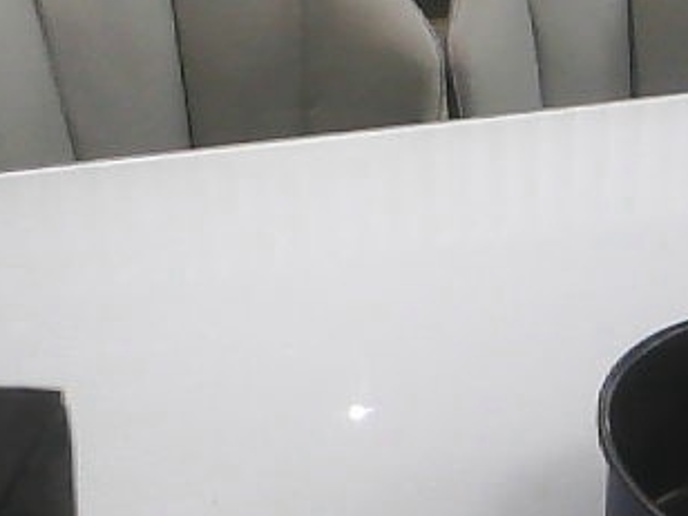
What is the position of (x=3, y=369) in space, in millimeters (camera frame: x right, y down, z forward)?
(-187, 61, 626)

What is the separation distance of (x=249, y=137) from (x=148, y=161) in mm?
299

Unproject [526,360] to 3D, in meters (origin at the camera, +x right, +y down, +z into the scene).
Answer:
(0.100, 0.056, 0.598)

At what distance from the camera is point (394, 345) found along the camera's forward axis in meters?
0.621

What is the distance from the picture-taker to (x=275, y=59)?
112.8 centimetres

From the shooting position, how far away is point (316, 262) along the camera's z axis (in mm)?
713

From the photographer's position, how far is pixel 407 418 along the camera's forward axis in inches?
22.00

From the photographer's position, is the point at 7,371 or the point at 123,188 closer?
the point at 7,371

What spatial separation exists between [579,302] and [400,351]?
0.117m

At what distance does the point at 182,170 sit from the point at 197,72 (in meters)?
0.318

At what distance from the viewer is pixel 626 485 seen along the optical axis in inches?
14.51

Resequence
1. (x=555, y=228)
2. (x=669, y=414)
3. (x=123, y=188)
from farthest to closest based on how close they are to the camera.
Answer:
1. (x=123, y=188)
2. (x=555, y=228)
3. (x=669, y=414)

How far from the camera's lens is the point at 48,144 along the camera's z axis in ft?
3.507

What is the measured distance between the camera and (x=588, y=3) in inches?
46.68

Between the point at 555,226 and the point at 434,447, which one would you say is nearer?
the point at 434,447

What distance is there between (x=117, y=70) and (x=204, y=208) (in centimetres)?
37.2

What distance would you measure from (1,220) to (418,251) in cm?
29.8

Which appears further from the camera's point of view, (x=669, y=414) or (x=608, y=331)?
(x=608, y=331)

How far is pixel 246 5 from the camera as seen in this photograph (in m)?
1.119

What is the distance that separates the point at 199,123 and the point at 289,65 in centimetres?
11.4

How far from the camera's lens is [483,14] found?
3.616 ft

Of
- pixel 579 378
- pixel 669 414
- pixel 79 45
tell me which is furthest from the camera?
pixel 79 45

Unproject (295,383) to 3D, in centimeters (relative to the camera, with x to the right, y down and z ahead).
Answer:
(-2.5, 6.7, 59.4)
